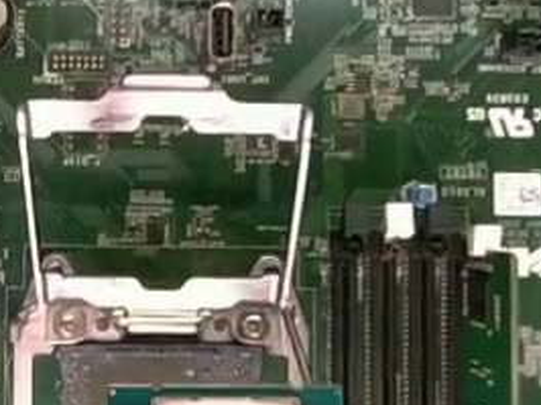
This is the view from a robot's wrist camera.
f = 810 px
Query: What's the distance between the surface at (462, 139) and the surface at (1, 102)? Report lengths in centimetres.
Result: 12.2cm.
Query: Distance of the surface at (462, 139) from the lens? Report lengths in centimetres.
Result: 22.1cm.
Query: What depth would a depth sensor at the camera report for the surface at (535, 271)? Report lengths in centimetres.
Result: 22.4cm.
Query: How far away does the surface at (422, 190) sit from the point where this was shot? Report lengths in centimetres.
Result: 21.3cm.
Query: How far is the surface at (155, 279) from the surface at (535, 271)? Report lengths in centimetres.
Result: 10.1cm.
